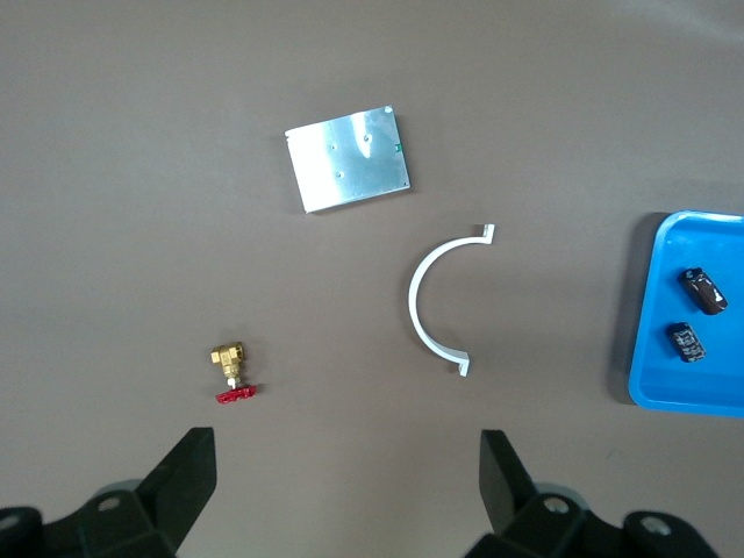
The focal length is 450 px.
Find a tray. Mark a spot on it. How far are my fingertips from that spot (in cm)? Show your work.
Where the fingertips would meet: pixel (347, 454), depth ≈ 16.4 cm
Tray: pixel (693, 238), depth ≈ 59.2 cm
Forward = object depth - fingertip depth = 59.2 - 16.4 = 42.8 cm
Right of the fingertips ≈ 43.1 cm
Down from the fingertips ≈ -12.2 cm
Straight-line distance = √(forward² + right² + down²) = √(42.8² + 43.1² + (-12.2)²) = 62.0 cm
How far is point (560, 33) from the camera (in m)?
0.555
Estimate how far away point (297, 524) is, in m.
0.644
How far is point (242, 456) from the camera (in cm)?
62.8
